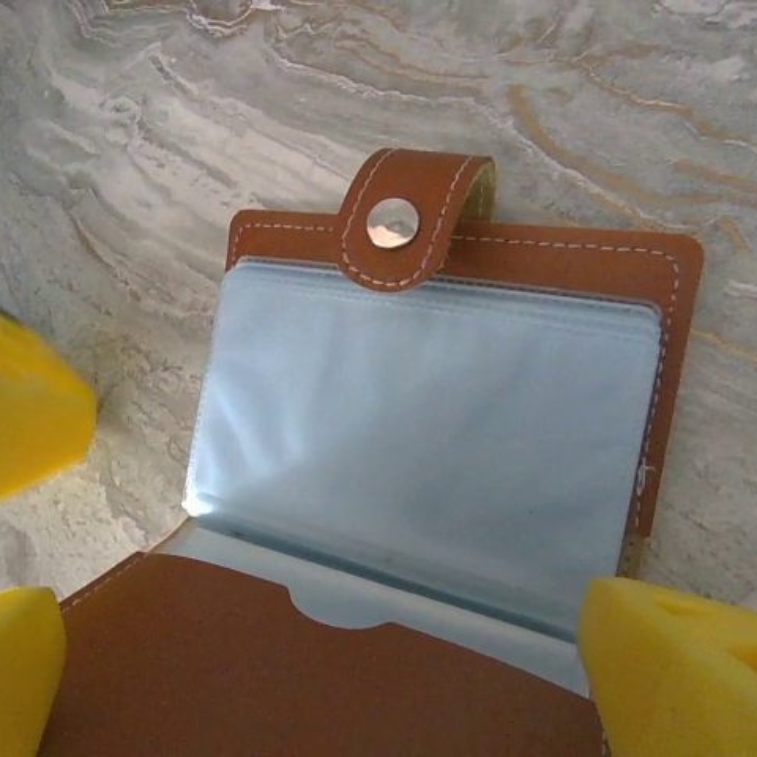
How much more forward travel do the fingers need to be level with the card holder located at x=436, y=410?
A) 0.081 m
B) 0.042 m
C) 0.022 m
B

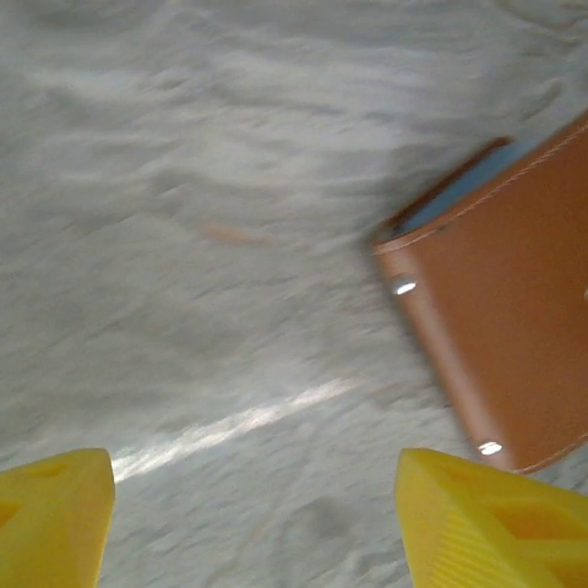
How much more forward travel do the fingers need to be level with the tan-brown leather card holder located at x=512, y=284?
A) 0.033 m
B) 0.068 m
B

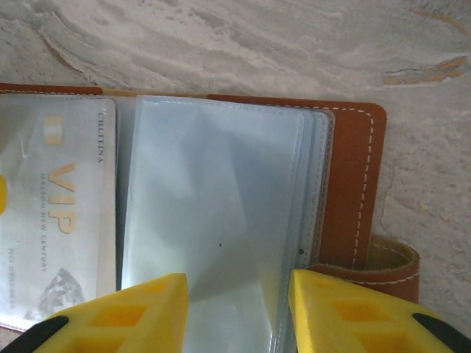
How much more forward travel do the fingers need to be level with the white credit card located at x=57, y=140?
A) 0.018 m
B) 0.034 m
B

